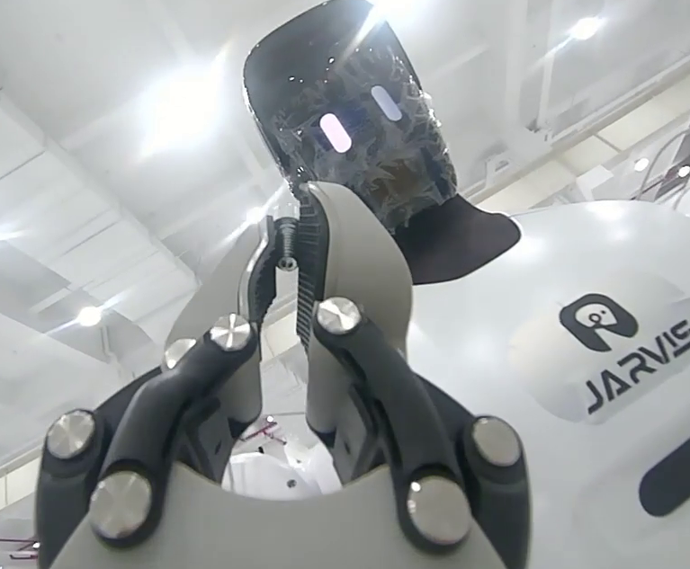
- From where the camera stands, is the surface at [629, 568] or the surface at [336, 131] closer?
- The surface at [629, 568] is closer to the camera.
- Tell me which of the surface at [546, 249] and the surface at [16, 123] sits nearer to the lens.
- That would be the surface at [546, 249].
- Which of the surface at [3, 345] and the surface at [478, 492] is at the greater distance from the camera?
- Farther: the surface at [3, 345]
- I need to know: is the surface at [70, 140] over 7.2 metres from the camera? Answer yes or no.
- no
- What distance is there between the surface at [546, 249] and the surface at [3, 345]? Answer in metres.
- roughly 5.103 metres
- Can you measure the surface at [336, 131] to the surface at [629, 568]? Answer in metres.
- They're about 0.324 metres apart.
